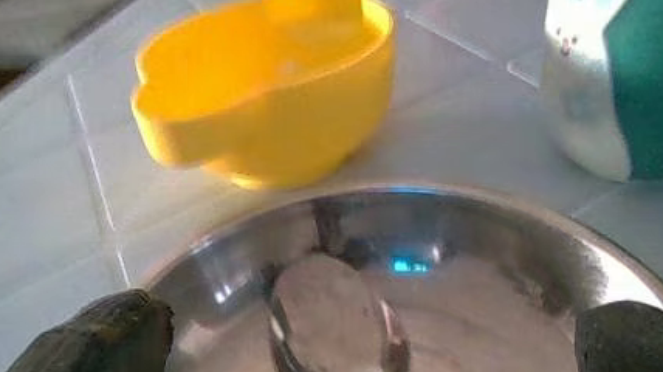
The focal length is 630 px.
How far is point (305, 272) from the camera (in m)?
0.21
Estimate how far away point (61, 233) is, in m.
0.28
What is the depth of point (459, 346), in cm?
18.8
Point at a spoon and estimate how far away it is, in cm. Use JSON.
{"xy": [336, 337], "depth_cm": 19.0}
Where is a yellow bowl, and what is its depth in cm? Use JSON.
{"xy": [220, 112], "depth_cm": 20.8}
